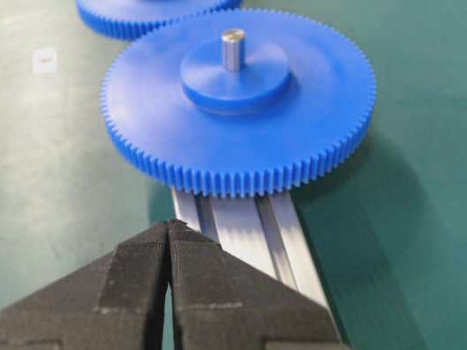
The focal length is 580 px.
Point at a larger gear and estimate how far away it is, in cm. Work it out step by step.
Position in the image: (260, 129)
Endpoints: (102, 103), (374, 103)
Size in the image = 374 − 102 = 272 px
Actual size ≈ 14.7 cm
Distance = focal length × actual size ÷ size in the image = 580 × 14.7 ÷ 272 = 31.3 cm
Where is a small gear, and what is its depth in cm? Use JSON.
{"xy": [124, 19], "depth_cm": 37.8}
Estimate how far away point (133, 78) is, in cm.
33.6
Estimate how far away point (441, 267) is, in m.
0.295
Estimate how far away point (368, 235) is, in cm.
31.3
